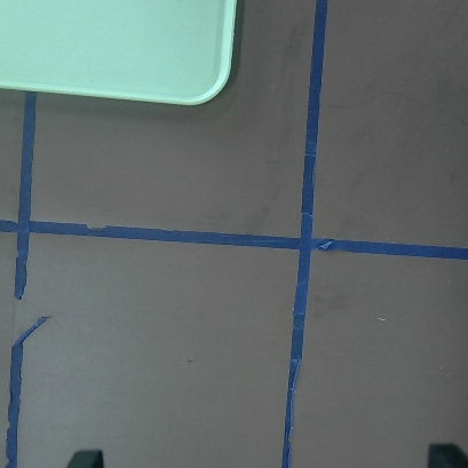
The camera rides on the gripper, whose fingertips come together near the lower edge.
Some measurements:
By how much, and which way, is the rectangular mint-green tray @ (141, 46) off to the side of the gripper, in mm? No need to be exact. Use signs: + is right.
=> -84
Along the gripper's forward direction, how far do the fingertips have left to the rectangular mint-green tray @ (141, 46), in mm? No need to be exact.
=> 311
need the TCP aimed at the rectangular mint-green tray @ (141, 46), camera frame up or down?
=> up
